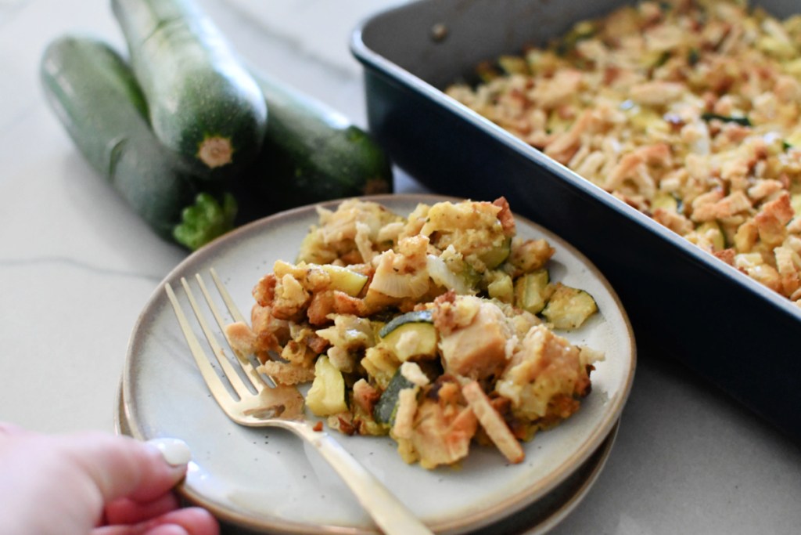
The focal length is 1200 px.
What is the direct line distance between the fork tines at x=214, y=343 and the zucchini casserole at x=425, y=330?

8.3cm.

How far away from the viewer does the diced zucchini piece at x=326, y=390 sit?

39.4cm.

i need the depth for the fork tines at x=214, y=343

42.4cm.

Is it the case that the whole zucchini at x=125, y=139 lies farther from the camera than point x=420, y=356? Write 1 for yes and 0 for no.

1

nearer the camera? point x=229, y=118 or the zucchini casserole at x=425, y=330

The zucchini casserole at x=425, y=330.

If I'm looking through this camera, how far away is point x=357, y=312?

41.3cm.

